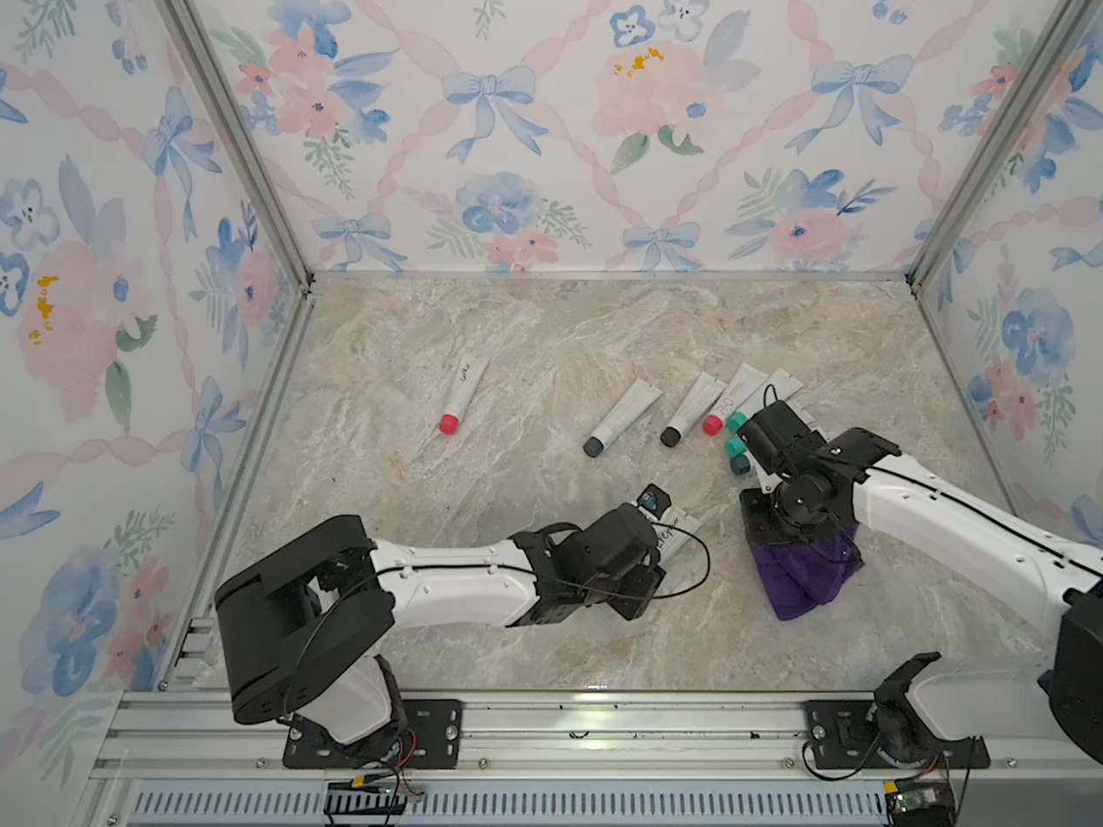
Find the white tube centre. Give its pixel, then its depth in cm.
(642, 394), 106.2 cm
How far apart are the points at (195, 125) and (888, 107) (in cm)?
103.9
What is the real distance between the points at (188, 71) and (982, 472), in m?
1.30
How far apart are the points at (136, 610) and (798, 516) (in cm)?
81.0
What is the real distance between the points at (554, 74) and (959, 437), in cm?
84.3
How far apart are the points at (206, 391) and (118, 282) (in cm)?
24.1
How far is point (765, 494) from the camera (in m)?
0.78
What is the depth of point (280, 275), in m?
1.21
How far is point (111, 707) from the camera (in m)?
0.77
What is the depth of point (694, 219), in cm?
117.1
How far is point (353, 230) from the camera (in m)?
1.19
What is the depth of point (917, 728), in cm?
65.4
